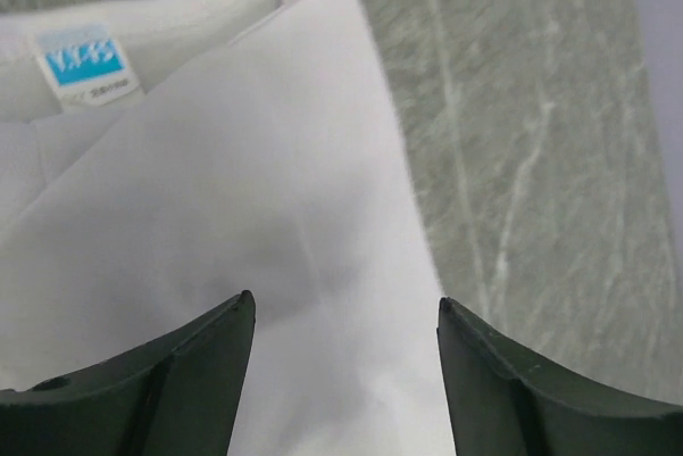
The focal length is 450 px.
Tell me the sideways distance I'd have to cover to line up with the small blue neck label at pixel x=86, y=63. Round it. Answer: 9 centimeters left, approximately.
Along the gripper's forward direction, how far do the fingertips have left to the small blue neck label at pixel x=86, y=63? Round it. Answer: 6 centimeters ahead.
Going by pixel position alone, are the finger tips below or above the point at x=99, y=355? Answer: The finger tips appear above the point at x=99, y=355 in the picture.
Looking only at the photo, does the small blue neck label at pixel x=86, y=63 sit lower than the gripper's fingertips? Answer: No.
